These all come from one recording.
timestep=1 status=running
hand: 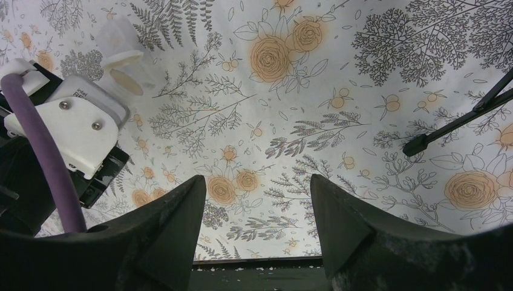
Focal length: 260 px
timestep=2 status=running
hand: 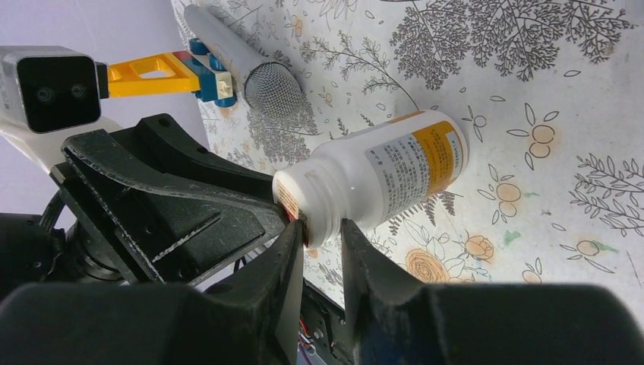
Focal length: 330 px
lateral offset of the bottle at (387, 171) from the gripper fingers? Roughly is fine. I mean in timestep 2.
right: 3 centimeters
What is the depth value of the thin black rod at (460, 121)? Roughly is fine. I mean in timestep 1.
~19 centimeters
